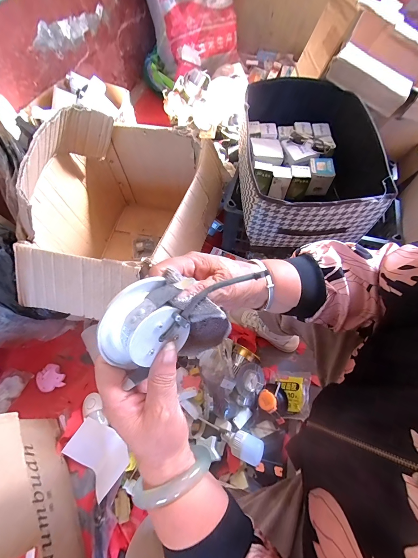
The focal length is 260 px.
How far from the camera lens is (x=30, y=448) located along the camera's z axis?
56.1 cm

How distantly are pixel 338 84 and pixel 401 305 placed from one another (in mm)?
721

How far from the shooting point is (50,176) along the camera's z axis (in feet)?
2.417

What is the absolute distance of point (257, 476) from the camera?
655 mm

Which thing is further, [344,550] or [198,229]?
[198,229]

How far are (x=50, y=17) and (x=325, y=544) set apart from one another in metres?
1.662

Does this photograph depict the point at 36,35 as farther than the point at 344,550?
Yes

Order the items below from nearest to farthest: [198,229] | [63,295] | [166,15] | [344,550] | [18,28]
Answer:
[344,550] → [63,295] → [198,229] → [18,28] → [166,15]

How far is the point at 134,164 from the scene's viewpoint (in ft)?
2.992

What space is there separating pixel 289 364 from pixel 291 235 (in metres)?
0.426

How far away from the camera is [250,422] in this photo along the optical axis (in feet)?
2.267

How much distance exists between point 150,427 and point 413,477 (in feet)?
0.619

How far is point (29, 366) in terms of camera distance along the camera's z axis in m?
0.795

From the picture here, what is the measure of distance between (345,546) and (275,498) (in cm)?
19.1

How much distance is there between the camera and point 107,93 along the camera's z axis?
1042mm

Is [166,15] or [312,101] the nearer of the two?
[312,101]

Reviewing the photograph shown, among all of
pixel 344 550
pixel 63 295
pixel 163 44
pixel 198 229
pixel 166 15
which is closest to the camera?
pixel 344 550

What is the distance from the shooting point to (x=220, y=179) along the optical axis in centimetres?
81.8

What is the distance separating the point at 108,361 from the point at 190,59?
1.695 m

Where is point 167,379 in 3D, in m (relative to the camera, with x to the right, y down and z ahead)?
(-0.034, 0.082, 0.211)

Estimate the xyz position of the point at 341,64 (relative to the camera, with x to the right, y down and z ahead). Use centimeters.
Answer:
(34.9, -56.3, 67.7)

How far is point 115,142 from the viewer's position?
0.846 metres

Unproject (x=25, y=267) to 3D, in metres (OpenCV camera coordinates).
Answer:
(-0.415, -0.025, 0.581)
